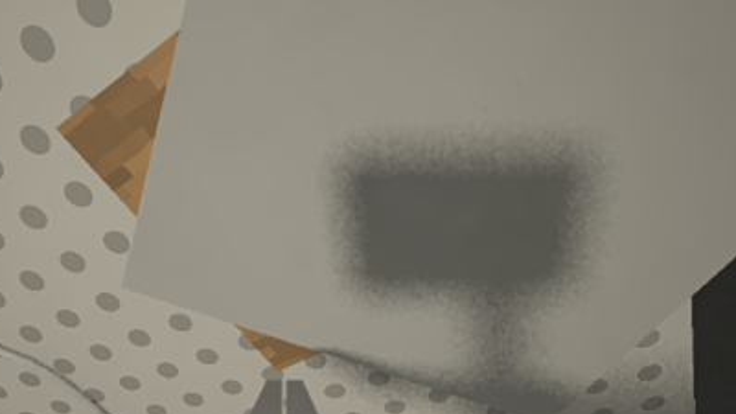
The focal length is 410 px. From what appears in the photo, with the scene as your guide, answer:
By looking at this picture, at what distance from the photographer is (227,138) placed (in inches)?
4.47

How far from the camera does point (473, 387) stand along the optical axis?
0.168m

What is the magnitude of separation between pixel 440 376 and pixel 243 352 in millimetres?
160

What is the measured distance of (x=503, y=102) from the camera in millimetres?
120

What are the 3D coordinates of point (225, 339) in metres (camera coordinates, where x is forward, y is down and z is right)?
(0.262, 0.091, -0.098)

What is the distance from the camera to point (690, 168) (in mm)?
136

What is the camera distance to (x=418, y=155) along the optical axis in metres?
0.123

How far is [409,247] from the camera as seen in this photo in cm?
13.6

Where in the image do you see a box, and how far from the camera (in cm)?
[499, 126], 12.3 cm

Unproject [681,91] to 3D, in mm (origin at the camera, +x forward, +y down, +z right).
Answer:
(125, -29, 79)

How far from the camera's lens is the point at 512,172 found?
0.129 m

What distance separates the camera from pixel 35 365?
0.249m

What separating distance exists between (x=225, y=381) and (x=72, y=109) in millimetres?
205
